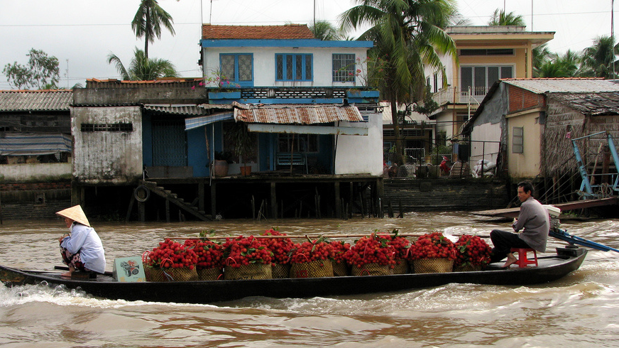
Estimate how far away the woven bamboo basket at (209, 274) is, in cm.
738.7
